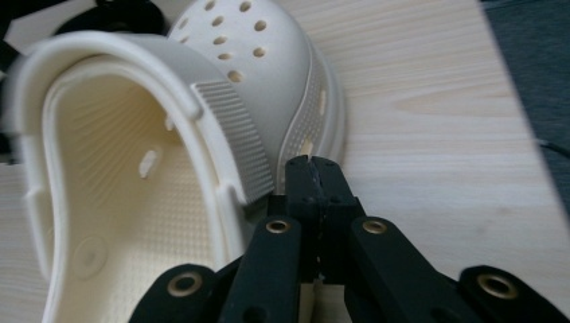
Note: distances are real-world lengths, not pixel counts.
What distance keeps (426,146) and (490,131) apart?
0.03 m

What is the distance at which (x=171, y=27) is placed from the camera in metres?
0.33

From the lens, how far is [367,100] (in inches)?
7.18

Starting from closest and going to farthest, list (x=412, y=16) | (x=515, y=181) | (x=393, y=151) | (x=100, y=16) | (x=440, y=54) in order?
(x=515, y=181)
(x=393, y=151)
(x=440, y=54)
(x=412, y=16)
(x=100, y=16)

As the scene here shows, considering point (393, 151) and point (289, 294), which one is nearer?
point (289, 294)

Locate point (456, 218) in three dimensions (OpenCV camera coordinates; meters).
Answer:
(0.078, 0.026, 0.131)

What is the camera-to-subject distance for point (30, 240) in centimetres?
21.7

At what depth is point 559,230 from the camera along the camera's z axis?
11.7 cm

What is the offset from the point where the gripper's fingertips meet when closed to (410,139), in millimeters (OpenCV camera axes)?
(60, -19, 47)

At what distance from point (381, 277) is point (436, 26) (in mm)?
200

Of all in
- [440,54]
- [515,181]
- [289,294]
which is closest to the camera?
[289,294]

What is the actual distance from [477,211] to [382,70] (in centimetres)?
10.5

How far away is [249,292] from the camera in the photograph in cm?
5.1

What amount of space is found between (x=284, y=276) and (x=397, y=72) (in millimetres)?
170

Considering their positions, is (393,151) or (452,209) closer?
(452,209)

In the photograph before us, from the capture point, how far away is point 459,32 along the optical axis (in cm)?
18.7

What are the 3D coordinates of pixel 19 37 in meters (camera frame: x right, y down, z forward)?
(-0.462, -0.217, 0.508)

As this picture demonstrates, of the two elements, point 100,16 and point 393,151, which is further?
point 100,16

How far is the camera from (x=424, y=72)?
0.18 m

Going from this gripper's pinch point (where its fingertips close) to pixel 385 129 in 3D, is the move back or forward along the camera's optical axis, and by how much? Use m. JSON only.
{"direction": "forward", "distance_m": 0.055}

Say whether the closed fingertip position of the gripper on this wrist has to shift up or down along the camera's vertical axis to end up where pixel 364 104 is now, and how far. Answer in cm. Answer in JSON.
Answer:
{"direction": "up", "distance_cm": 4.2}

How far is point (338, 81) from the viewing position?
19.2 cm

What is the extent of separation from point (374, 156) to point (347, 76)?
0.223 feet

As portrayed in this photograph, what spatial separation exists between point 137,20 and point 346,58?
26.9 cm

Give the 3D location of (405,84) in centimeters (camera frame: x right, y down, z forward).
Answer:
(7.5, -4.8, 18.0)

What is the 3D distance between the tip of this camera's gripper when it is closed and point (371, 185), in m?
0.06

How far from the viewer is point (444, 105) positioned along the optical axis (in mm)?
163
